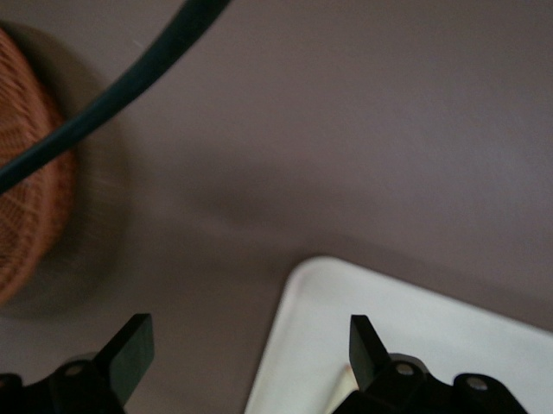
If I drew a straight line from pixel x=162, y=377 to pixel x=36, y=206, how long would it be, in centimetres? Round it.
20 centimetres.
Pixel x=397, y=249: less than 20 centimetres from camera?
No.
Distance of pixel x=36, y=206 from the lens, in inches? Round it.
10 inches.
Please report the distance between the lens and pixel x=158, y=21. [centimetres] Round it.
28 centimetres.
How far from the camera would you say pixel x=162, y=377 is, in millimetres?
332 millimetres.
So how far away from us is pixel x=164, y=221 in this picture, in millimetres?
307 millimetres.
